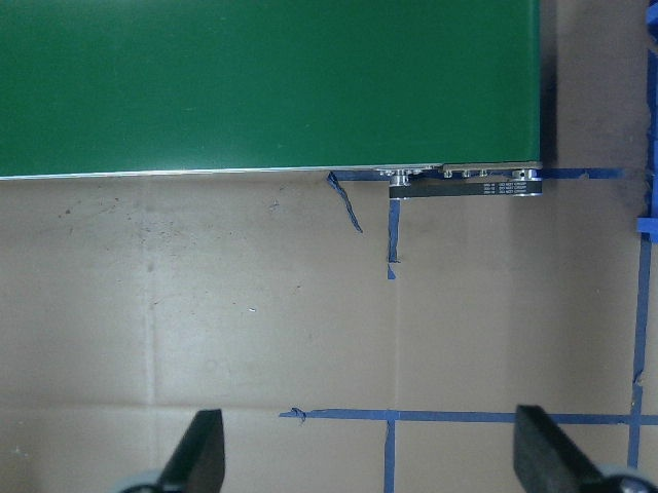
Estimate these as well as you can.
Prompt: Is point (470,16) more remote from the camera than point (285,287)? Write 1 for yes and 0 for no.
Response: 0

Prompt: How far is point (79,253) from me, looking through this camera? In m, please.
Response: 0.488

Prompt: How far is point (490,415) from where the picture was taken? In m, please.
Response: 0.474

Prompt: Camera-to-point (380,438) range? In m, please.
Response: 0.483

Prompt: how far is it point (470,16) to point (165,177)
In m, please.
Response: 0.315

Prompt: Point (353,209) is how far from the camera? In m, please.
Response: 0.468

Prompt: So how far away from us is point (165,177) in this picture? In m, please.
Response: 0.477

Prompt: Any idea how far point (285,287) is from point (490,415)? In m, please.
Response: 0.240

